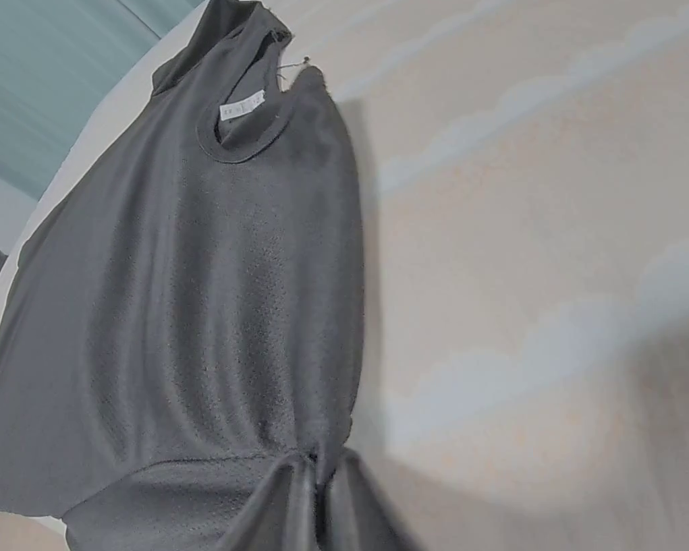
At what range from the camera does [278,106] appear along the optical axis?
163mm

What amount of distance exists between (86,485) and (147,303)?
96 mm

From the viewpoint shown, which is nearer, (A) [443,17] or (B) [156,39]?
(A) [443,17]

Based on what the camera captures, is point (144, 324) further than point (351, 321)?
Yes

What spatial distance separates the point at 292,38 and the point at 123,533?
1.043 feet

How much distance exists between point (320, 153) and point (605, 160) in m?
0.097

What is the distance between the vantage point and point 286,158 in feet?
0.472

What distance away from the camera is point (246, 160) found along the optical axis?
0.521ft

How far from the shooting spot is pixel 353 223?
0.367 feet

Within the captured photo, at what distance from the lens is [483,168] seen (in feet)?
0.330

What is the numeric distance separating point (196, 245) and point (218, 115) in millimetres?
114

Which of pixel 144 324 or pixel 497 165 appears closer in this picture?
pixel 497 165

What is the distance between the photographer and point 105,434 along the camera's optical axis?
0.127 meters

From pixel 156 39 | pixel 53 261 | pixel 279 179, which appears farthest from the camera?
pixel 156 39

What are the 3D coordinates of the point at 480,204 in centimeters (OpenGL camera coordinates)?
(3.9, 2.0, -9.6)

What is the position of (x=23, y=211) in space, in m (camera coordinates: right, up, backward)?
(-2.256, 0.458, -1.846)

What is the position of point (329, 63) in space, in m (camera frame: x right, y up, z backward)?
(-0.007, 0.123, -0.183)

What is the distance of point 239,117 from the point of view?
0.648 ft

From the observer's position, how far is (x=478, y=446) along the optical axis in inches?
2.78

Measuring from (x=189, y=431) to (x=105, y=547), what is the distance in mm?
82

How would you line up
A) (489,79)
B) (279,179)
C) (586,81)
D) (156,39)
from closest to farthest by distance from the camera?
1. (586,81)
2. (489,79)
3. (279,179)
4. (156,39)

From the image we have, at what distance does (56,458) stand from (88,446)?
0.152 ft

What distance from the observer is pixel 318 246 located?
0.112 meters
